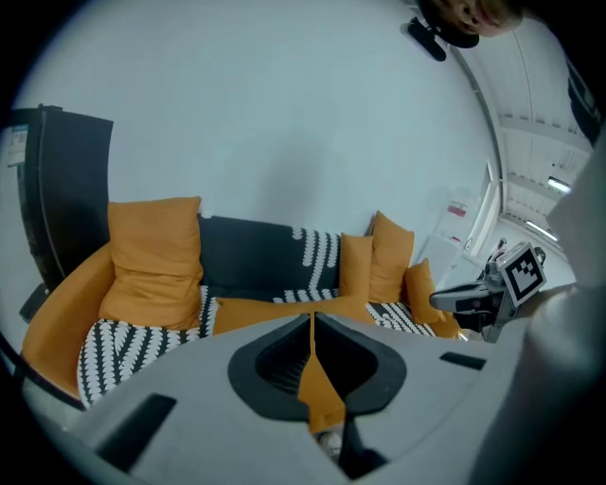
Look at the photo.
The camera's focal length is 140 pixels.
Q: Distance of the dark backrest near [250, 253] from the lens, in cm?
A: About 56.5 cm from the camera.
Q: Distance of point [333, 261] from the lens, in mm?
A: Estimated at 714 mm.
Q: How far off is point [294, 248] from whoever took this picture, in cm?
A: It's about 63.1 cm away.
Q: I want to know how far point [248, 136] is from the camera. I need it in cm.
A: 44.6 cm from the camera.
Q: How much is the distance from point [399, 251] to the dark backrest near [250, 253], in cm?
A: About 80.1 cm, straight-line.
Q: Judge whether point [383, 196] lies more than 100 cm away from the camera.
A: no
